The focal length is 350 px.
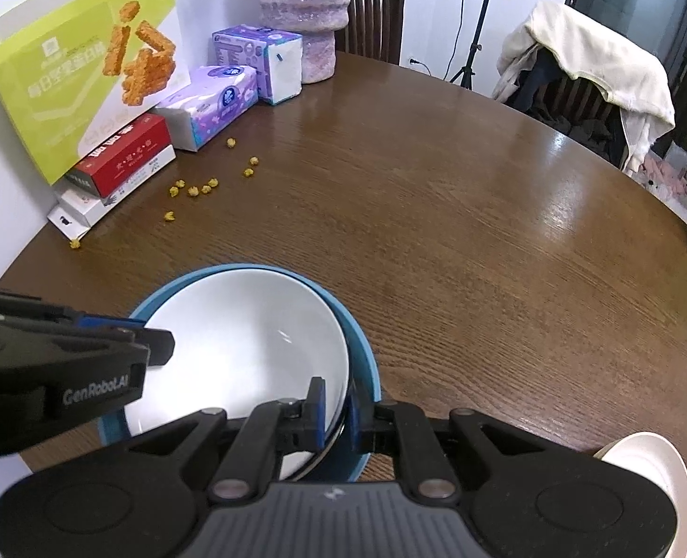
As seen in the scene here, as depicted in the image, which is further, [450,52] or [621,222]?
[450,52]

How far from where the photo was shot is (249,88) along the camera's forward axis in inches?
16.22

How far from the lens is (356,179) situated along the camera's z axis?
367 millimetres

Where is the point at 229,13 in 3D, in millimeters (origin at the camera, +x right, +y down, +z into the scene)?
(-176, -427, 417)

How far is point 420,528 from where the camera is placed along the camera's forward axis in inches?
1.69

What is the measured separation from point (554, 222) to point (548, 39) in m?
0.95

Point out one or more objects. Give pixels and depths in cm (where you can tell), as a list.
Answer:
- blue plate [363,355]: 15.2 cm
- white bowl [240,341]: 17.6 cm
- cream plate [656,460]

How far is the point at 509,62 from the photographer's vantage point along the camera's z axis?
99.9 centimetres

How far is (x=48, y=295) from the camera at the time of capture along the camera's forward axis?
0.837ft

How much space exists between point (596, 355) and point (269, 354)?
0.30 m

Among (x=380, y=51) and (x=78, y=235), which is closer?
(x=78, y=235)

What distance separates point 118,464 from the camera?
0.171 ft

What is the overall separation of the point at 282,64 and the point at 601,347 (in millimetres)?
510

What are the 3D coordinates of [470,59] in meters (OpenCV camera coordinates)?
(0.593, -1.034, 1.324)

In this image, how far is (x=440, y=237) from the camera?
13.03 inches

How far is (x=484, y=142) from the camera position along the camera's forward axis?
451 millimetres

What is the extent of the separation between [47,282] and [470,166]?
19.83 inches

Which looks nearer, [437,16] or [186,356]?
[186,356]
